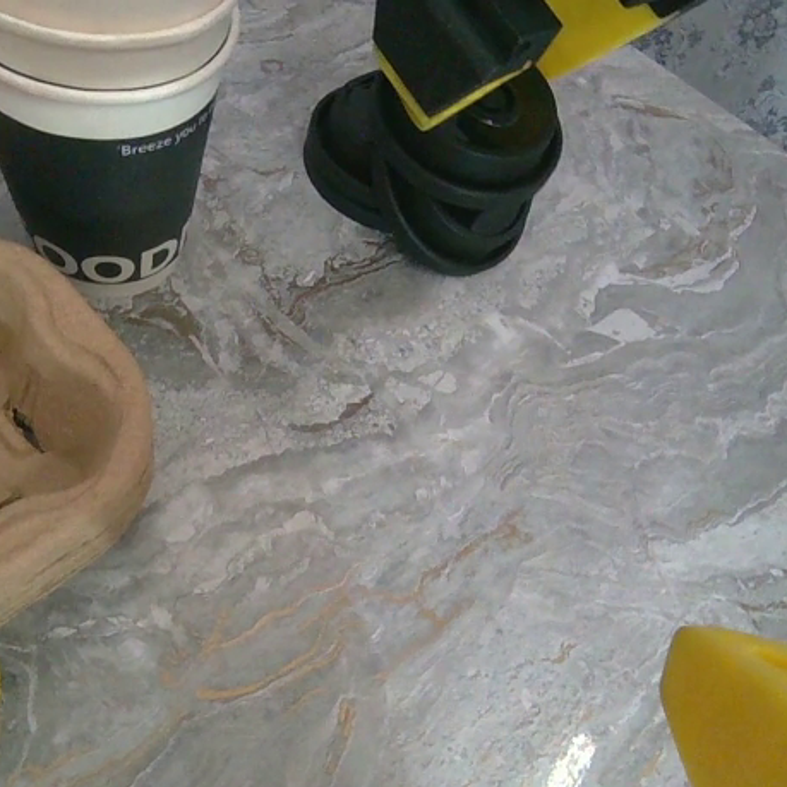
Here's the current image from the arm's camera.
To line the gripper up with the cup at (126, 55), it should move 5.4 cm to the left and 8.1 cm up.
